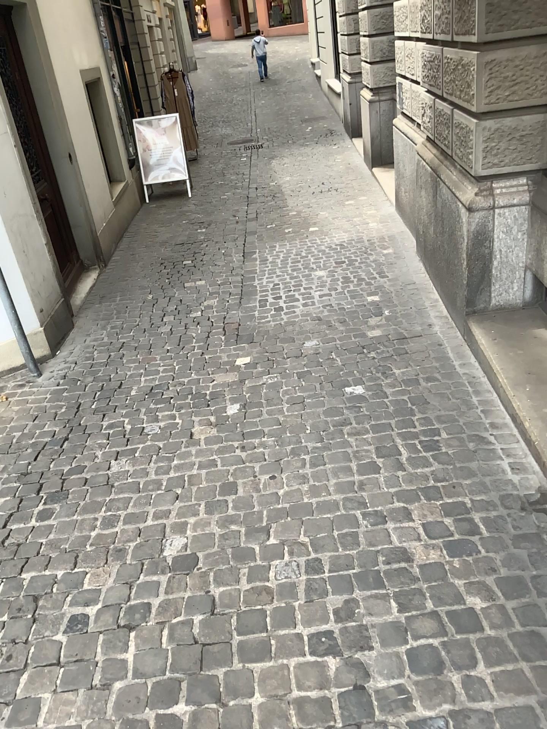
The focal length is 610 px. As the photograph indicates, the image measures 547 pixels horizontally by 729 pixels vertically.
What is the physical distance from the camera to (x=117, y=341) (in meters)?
4.27

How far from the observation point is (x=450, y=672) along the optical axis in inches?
65.7

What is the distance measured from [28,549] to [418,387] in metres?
1.98

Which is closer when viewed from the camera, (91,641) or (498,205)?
(91,641)

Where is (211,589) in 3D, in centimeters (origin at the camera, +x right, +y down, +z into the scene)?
(-21, 79, 206)

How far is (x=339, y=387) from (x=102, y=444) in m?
1.26

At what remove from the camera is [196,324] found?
4.40 m

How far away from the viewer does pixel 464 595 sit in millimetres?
1899

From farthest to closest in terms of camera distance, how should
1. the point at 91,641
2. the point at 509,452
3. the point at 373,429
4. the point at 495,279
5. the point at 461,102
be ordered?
the point at 495,279 > the point at 461,102 > the point at 373,429 > the point at 509,452 > the point at 91,641

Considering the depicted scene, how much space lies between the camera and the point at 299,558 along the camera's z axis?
214cm

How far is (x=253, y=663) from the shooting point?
5.82 ft

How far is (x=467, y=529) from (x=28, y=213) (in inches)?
131

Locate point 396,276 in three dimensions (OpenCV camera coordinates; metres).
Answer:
(0.97, -0.63, 4.77)

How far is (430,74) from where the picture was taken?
138 inches

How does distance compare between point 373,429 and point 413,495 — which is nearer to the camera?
point 413,495

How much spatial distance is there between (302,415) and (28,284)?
6.80 ft

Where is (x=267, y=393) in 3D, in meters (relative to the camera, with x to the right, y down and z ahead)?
(-0.02, 0.20, 3.32)

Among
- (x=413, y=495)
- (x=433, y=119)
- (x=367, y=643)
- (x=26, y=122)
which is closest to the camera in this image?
(x=367, y=643)

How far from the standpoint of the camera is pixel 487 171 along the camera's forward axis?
10.5 feet

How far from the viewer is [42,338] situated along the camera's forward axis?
399 centimetres

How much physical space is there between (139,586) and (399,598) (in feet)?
2.89

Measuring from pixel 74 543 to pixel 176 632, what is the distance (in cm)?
66

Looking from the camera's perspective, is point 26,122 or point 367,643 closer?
point 367,643
